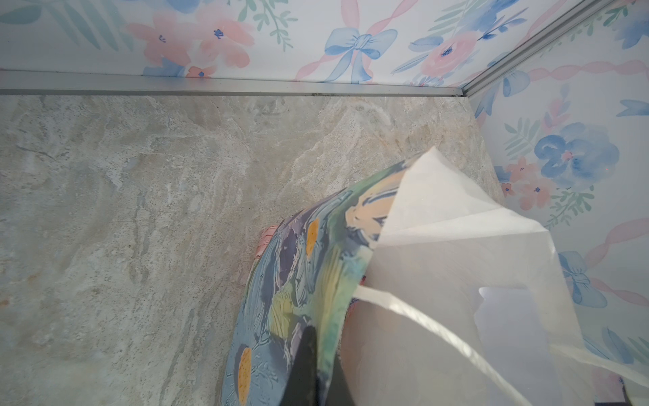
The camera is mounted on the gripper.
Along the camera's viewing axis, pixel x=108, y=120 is 0.27 meters out.
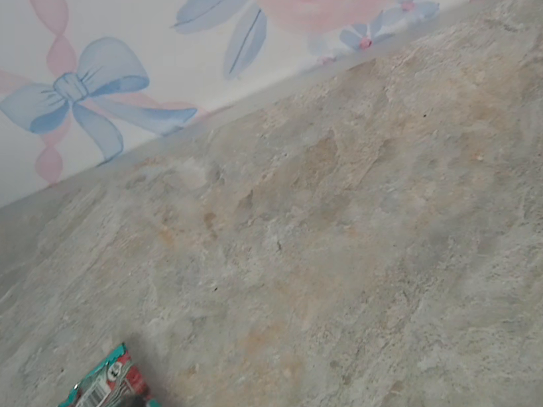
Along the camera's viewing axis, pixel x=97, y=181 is 0.52 meters out.
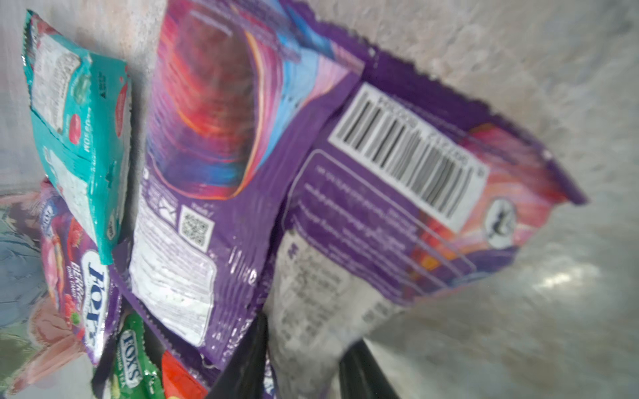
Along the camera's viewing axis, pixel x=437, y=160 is 0.06 meters out.
